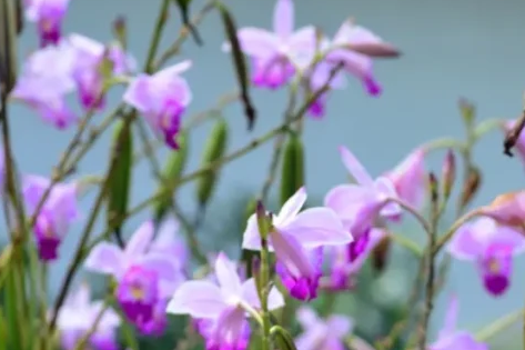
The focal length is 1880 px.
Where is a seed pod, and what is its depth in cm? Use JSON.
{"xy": [239, 67], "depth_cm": 104.5}
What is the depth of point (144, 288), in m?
1.066
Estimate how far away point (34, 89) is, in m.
1.217
